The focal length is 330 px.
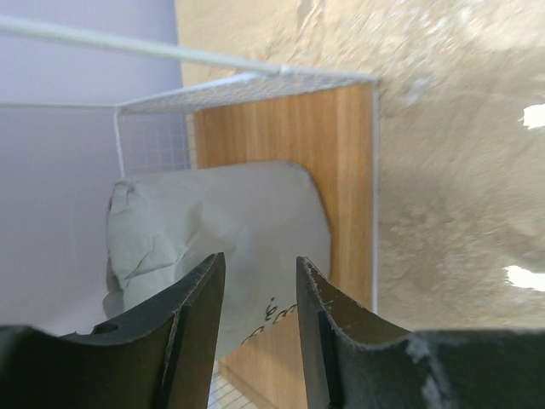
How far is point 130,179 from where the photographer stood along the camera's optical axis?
0.511ft

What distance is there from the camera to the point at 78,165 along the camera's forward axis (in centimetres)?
31.0

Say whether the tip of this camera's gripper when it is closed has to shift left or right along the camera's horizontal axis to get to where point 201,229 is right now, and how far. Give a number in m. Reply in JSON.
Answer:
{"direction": "left", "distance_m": 0.027}

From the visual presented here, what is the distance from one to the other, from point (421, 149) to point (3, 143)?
323 millimetres

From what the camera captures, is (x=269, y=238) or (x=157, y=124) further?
(x=157, y=124)

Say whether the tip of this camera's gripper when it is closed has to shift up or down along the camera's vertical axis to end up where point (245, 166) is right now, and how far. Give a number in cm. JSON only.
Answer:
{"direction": "up", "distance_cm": 4.9}

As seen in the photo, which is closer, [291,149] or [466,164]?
[466,164]

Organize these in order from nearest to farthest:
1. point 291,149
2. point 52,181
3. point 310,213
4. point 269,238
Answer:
point 269,238
point 310,213
point 291,149
point 52,181

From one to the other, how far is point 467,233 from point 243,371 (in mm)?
262

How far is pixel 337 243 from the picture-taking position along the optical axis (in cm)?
21.5

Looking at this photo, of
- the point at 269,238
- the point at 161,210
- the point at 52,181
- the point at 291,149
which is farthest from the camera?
the point at 52,181

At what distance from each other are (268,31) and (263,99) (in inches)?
2.02

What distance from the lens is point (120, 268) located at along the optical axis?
15.3 centimetres

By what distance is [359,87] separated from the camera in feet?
0.609

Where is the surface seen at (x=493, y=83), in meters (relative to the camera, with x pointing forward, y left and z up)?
(0.149, -0.098, 0.056)

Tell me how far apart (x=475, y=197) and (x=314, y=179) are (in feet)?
0.308

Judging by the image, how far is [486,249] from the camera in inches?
6.45

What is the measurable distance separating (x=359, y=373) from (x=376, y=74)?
0.178 m

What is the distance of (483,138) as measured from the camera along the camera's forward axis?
0.513 ft

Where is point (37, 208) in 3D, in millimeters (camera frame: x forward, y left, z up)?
(298, 218, -1)

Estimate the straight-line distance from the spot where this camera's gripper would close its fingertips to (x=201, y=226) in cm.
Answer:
3.2

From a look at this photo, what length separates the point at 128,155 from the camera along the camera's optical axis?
30.3 cm

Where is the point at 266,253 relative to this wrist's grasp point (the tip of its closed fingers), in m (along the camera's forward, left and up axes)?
(0.027, -0.002, 0.000)

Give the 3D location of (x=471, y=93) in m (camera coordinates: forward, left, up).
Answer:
(0.157, -0.092, 0.054)

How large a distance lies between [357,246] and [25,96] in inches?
11.65

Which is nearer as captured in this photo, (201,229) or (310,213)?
(201,229)

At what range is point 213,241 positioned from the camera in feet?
0.509
